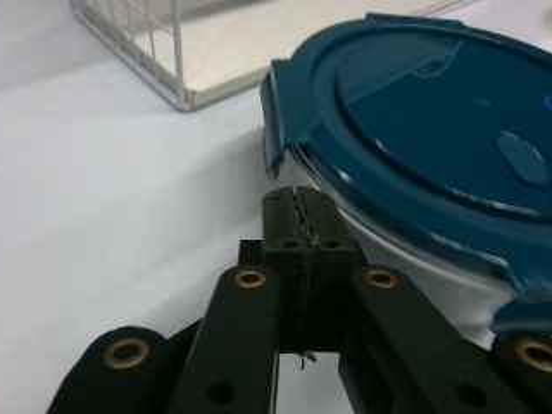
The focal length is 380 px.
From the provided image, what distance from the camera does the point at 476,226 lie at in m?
0.09

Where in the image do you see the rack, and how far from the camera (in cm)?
[154, 52], 23.1 cm

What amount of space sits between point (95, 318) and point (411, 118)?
0.444 feet

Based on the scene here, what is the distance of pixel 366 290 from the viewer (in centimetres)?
7.0

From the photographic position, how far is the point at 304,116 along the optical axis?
113 mm

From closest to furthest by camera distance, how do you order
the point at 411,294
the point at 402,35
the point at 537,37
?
the point at 411,294, the point at 402,35, the point at 537,37

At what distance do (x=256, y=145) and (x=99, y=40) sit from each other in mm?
160

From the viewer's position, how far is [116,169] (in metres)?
0.19

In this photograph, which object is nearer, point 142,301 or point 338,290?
point 338,290

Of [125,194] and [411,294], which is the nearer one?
[411,294]

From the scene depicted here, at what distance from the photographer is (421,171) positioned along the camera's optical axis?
0.10 m

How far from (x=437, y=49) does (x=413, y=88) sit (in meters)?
0.05

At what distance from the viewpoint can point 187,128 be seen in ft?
0.72

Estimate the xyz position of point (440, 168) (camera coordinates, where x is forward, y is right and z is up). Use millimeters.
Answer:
(104, 45, 11)

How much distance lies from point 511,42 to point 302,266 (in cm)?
17.6

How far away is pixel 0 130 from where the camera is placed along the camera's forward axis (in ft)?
0.65

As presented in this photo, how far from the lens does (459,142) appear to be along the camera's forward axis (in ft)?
0.38

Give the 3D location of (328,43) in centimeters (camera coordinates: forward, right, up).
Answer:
(16.1, 2.2, 7.0)
